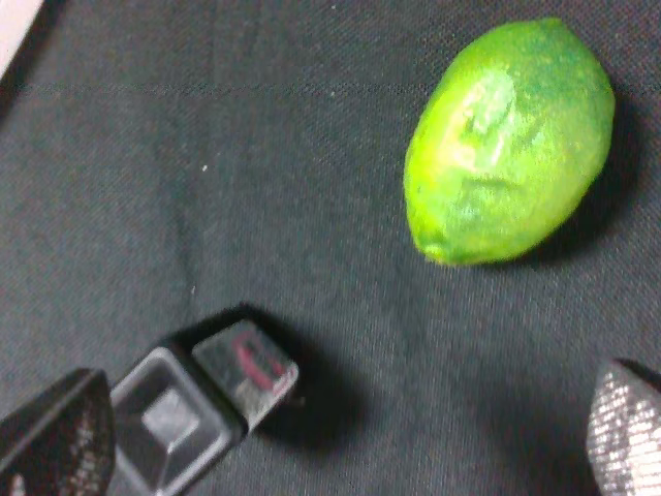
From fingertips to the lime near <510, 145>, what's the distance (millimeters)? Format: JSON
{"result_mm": 107}
